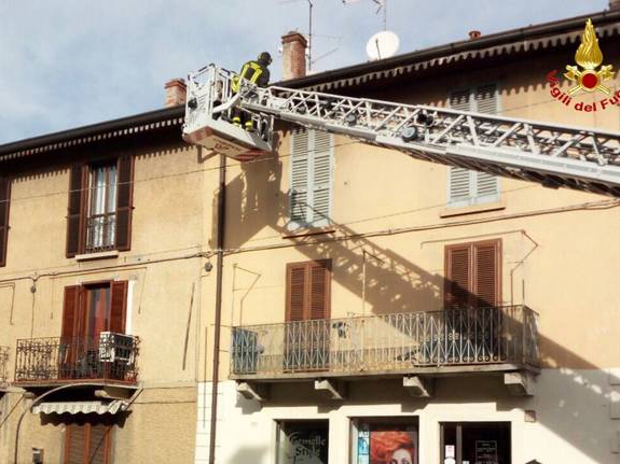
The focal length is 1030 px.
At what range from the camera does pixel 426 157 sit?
15868 mm

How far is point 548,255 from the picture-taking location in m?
18.6

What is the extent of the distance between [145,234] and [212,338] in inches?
132

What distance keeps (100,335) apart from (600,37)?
40.9ft

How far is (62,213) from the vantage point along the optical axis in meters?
25.8

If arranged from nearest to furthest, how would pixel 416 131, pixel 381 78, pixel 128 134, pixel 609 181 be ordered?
1. pixel 609 181
2. pixel 416 131
3. pixel 381 78
4. pixel 128 134

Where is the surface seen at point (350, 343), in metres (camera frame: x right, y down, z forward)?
(0.79, 2.17, 19.92)

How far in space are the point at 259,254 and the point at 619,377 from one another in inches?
322

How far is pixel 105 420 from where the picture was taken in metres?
23.5

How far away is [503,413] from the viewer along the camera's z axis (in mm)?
18424

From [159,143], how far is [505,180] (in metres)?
8.87

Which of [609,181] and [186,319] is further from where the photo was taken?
[186,319]

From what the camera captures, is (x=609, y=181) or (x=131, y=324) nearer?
(x=609, y=181)

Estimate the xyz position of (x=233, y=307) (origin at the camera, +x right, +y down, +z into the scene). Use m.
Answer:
(-1.66, 1.64, 22.34)

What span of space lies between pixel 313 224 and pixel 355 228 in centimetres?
106

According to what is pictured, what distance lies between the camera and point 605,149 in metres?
13.6

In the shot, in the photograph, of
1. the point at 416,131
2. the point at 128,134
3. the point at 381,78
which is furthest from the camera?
the point at 128,134

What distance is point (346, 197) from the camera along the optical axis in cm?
2134

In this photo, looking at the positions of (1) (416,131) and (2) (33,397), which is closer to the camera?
(1) (416,131)

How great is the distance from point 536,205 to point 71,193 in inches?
477

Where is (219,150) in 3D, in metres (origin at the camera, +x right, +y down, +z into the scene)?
(-1.76, -1.60, 20.08)

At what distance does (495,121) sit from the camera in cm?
1492

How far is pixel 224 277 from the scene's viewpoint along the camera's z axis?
74.3 ft
